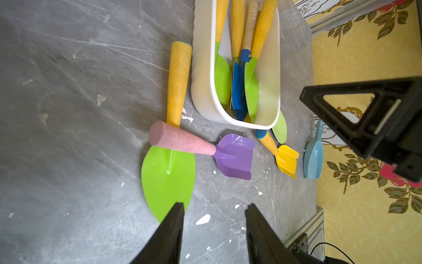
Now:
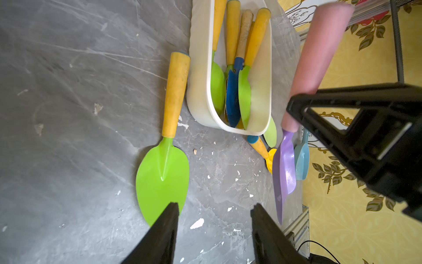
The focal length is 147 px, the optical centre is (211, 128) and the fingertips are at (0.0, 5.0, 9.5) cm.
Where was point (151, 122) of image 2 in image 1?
[154, 115]
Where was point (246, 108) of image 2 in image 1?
[253, 102]
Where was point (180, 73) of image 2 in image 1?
[181, 63]
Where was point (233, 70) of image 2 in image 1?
[239, 62]
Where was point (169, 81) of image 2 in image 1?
[171, 72]
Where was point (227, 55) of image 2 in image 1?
[233, 47]
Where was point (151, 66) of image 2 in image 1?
[154, 57]
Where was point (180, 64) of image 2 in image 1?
[181, 54]
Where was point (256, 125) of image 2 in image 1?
[265, 119]
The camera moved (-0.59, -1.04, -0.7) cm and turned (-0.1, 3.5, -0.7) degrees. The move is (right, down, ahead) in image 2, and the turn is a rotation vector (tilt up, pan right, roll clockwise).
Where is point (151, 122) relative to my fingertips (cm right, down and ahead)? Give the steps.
Match in image 1: (154, 115)
Lens distortion: small
With the camera's turn undone = (154, 115) rotated by (0.1, -3.5, 0.7) degrees = (144, 114)
Parallax in y = 114 - 122 = -8 px, too small to triangulate
Depth by eye ~ 18.9 cm
Right of the camera ~ -7.7 cm
Down from the camera ~ -0.6 cm
From the fingertips = (right, down, depth) - fingertips = (-7.7, -0.6, 18.9) - (0.0, 5.0, 9.5) = (-7.7, -5.6, 9.4) cm
Is that point where the fingertips would close? no
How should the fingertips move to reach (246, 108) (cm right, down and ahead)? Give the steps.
Match in image 1: (253, 102)
Lens distortion: small
With the camera's turn undone = (253, 102) rotated by (0.1, -3.5, 0.7) degrees = (244, 103)
Parallax in y = 103 - 108 = -5 px, too small to triangulate
Depth by eye ~ 28.0 cm
Right of the camera ~ 6.7 cm
Down from the camera ~ -3.5 cm
From the fingertips = (right, down, depth) - fingertips = (6.7, -3.5, 28.0) - (0.0, 5.0, 9.5) = (6.7, -8.5, 18.5) cm
Is that point where the fingertips would close? no
